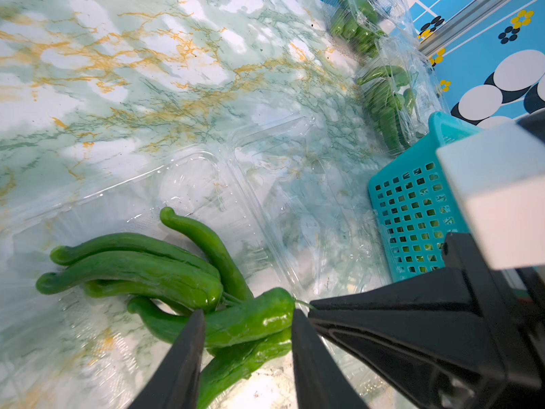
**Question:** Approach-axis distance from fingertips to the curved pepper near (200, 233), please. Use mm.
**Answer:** 78 millimetres.

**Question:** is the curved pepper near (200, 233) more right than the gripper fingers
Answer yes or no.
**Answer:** No.

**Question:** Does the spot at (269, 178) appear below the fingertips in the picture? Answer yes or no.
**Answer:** No.

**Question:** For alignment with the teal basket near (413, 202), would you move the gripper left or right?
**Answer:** Right.

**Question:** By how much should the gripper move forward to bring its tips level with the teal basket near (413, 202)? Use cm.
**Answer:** 16.5 centimetres.

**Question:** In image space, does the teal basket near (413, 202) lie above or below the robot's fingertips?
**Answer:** Above.

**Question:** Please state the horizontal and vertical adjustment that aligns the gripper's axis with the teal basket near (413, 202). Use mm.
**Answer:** 193 millimetres to the right, then 40 millimetres down.

